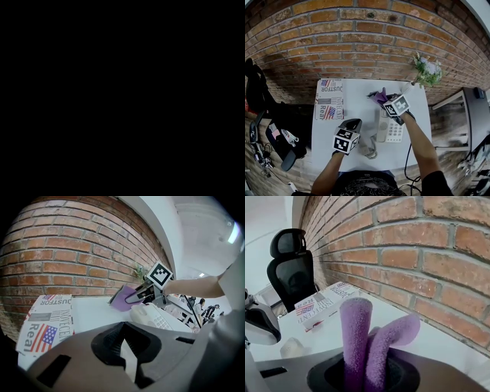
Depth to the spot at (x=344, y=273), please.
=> ~46.5 centimeters
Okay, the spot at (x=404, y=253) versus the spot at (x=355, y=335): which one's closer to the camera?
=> the spot at (x=355, y=335)
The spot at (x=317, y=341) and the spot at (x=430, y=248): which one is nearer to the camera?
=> the spot at (x=430, y=248)
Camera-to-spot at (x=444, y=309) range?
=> ~16.3 centimeters
